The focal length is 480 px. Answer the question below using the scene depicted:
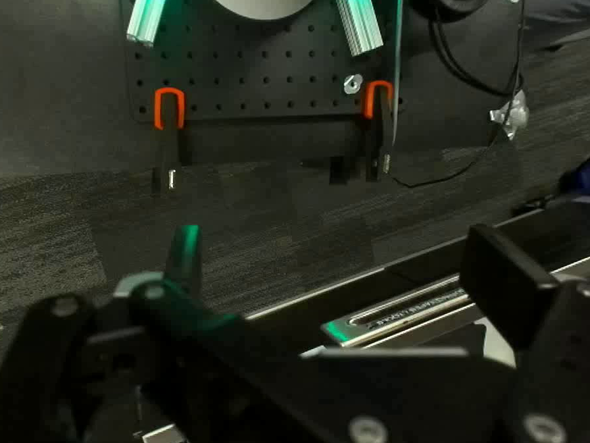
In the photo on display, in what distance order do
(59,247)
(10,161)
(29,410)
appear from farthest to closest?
1. (59,247)
2. (10,161)
3. (29,410)

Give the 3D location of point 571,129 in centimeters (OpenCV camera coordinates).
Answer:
(93.0, -31.3, 174.2)

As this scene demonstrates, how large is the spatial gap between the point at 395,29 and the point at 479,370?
1.660 ft

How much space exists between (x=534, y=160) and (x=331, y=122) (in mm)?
1378

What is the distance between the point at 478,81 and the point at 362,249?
0.988m

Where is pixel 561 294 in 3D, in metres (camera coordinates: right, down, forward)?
(0.064, 0.018, 0.125)

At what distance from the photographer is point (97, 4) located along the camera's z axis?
0.465 metres

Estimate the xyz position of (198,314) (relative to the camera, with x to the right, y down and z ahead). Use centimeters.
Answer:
(-2.1, 2.0, 10.1)

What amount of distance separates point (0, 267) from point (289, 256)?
0.819 m

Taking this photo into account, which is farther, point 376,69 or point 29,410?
point 376,69

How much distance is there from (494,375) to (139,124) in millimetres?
467

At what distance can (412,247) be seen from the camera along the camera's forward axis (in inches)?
63.46

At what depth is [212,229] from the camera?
1410 millimetres

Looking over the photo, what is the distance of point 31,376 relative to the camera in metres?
0.080

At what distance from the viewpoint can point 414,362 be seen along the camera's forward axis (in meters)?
0.097

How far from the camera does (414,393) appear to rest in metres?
0.087

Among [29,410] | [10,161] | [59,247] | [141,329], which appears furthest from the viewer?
[59,247]

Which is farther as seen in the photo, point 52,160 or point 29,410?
point 52,160

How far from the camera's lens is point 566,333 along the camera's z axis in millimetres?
99

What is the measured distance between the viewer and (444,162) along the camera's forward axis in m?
1.618

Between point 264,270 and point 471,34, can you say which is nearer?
point 471,34

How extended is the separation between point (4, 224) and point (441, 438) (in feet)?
4.608

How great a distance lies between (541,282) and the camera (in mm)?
134
